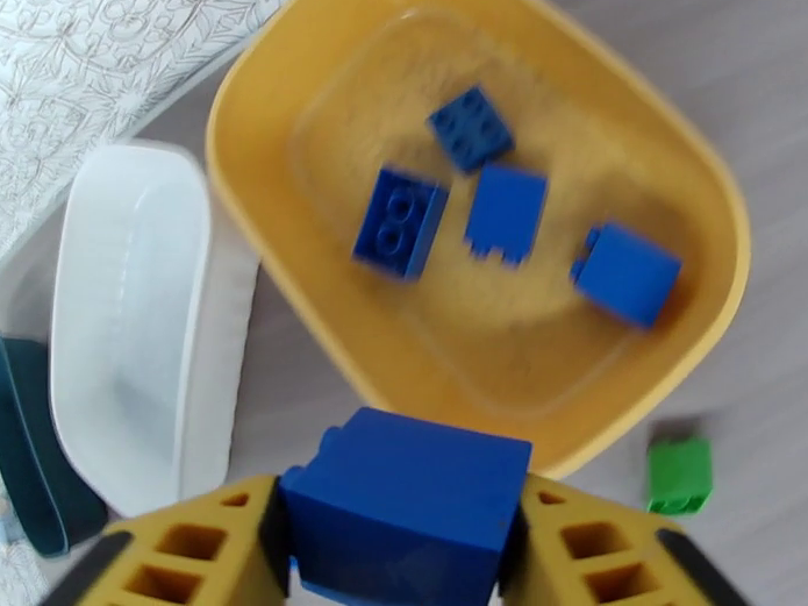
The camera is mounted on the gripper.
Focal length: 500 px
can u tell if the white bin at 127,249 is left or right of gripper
left
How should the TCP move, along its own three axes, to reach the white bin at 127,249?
Left by 21.7 centimetres; down by 6.6 centimetres; forward by 24.7 centimetres.
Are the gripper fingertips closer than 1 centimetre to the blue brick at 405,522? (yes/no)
No.
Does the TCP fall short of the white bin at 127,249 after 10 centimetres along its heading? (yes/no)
Yes.
